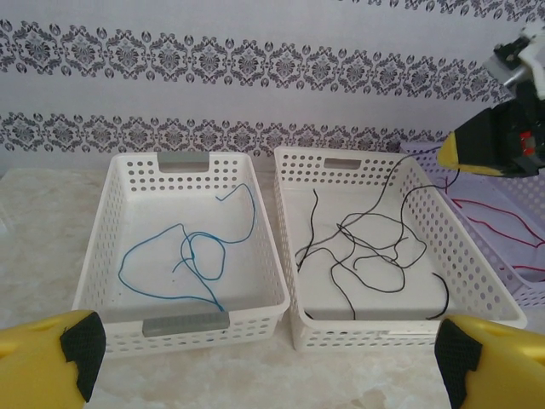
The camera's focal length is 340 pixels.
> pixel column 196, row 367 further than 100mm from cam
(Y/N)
Y
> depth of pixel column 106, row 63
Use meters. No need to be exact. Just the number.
0.49
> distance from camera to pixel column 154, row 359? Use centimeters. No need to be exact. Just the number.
36
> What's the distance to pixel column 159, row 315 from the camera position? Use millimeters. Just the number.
400
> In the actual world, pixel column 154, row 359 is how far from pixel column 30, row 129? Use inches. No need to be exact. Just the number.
17
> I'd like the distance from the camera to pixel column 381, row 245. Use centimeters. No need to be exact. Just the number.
53
